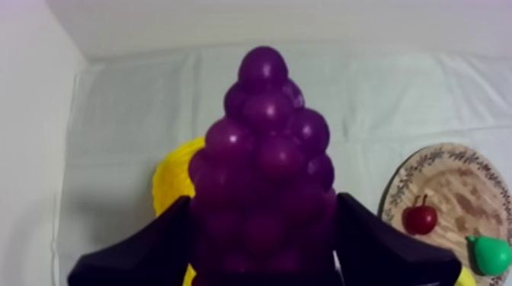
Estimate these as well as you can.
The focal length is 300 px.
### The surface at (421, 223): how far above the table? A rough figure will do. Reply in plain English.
It's 4 cm up.

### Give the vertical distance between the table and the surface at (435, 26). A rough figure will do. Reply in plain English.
It's 6 cm up.

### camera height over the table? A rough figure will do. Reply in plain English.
The camera is at 46 cm.

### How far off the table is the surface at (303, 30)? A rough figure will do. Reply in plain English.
It's 3 cm up.

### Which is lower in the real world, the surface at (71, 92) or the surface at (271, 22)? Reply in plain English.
The surface at (71, 92) is lower.

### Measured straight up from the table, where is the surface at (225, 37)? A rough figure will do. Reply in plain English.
Its height is 2 cm.

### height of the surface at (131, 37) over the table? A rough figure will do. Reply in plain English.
Its height is 5 cm.

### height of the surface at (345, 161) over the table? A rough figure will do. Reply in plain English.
Its height is 0 cm.

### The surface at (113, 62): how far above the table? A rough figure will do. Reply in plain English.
Its height is 0 cm.

